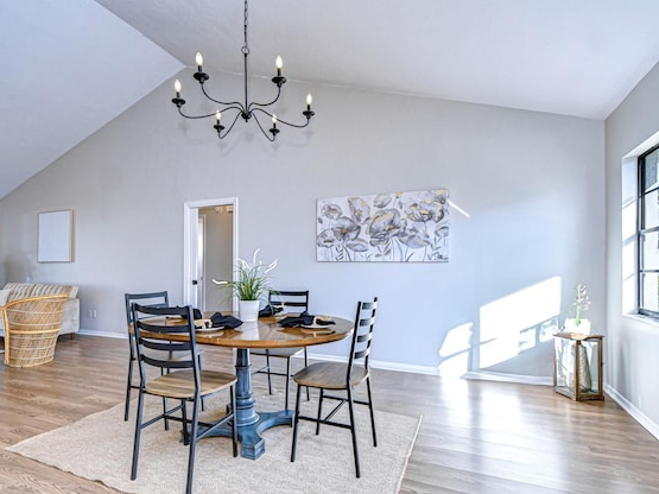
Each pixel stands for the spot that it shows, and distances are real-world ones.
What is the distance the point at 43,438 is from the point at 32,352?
230cm

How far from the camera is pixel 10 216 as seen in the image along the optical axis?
23.1ft

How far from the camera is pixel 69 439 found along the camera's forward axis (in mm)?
2513

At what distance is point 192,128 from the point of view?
5.48 metres

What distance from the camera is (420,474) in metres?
2.19

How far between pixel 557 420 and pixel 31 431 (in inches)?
147

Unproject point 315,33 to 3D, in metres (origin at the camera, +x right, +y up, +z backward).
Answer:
(-0.12, 1.81, -3.36)

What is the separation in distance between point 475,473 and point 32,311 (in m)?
4.59

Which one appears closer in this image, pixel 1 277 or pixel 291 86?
pixel 291 86

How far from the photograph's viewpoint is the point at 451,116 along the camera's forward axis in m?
4.11

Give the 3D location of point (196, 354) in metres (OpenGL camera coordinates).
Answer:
(-0.71, -0.57, -2.07)

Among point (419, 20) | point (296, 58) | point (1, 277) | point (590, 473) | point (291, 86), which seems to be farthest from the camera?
point (1, 277)

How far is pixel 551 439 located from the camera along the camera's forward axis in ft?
8.61

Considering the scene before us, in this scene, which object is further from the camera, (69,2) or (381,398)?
(69,2)

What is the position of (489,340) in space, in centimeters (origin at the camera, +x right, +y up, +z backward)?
(158, -92, -394)

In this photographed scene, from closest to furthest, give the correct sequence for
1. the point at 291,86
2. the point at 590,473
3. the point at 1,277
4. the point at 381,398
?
the point at 590,473 → the point at 381,398 → the point at 291,86 → the point at 1,277

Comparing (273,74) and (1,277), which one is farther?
(1,277)

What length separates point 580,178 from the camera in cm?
370

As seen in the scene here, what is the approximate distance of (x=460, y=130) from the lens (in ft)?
13.4

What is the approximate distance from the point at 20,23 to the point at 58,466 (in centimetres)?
450

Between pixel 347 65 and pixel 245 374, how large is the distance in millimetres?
3003

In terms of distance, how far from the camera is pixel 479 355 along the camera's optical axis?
3.97 metres

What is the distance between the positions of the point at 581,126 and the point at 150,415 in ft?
14.6
